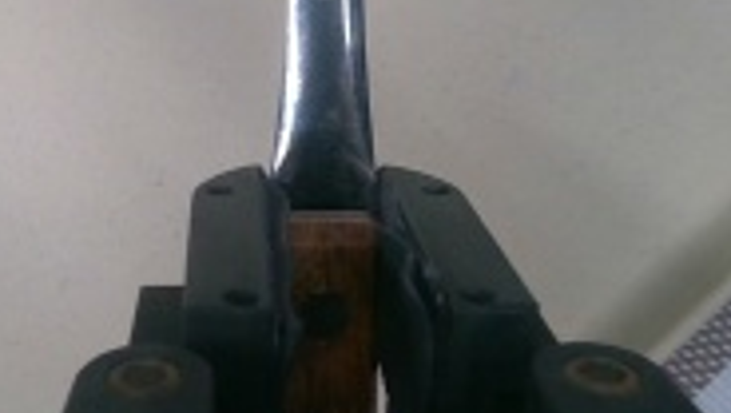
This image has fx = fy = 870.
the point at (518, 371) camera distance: 7.7cm
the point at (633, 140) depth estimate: 16.6cm
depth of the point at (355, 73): 9.5cm
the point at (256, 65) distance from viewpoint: 16.6cm
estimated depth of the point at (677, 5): 16.4cm
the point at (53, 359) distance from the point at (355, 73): 10.7cm
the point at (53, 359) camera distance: 16.9cm
